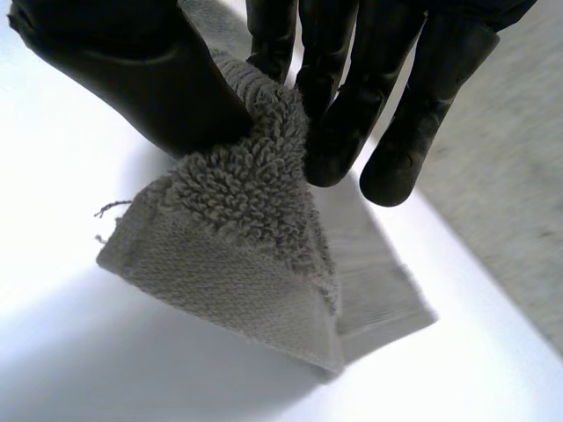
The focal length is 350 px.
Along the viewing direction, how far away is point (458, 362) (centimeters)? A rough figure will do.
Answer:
Point (458, 362) lies at roughly 35 centimetres from the camera.
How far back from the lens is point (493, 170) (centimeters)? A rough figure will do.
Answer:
Measured from the camera, point (493, 170) is 55 centimetres away.
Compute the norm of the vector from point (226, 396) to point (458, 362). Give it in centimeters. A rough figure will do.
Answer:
The actual distance between point (226, 396) and point (458, 362) is close to 27 centimetres.
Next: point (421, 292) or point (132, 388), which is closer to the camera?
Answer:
In this photo, of point (421, 292) and point (132, 388), the one closer to the camera is point (132, 388).
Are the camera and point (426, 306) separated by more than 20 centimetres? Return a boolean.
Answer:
true
